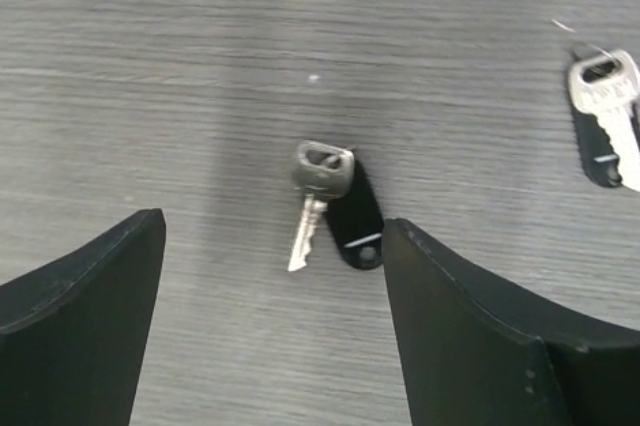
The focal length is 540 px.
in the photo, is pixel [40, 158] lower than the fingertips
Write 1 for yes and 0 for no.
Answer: 0
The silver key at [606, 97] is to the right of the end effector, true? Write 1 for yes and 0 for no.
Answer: 1
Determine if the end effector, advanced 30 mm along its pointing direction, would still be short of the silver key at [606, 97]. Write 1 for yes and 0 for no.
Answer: 1
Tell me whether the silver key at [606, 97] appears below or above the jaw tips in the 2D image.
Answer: above
